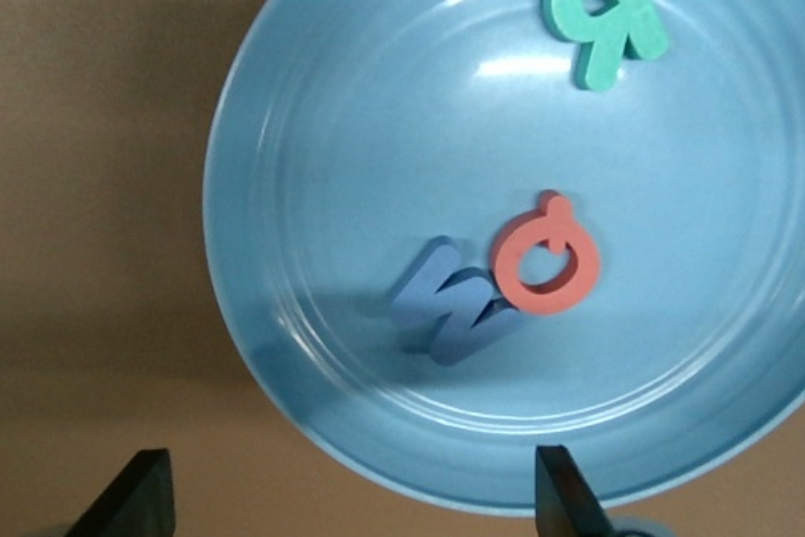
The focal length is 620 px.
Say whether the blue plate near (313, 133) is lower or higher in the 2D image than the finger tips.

higher

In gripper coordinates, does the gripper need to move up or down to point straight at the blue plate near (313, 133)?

up

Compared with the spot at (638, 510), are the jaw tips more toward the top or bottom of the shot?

top

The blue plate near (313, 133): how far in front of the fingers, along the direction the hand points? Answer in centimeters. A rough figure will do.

2 cm

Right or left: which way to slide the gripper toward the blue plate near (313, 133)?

left

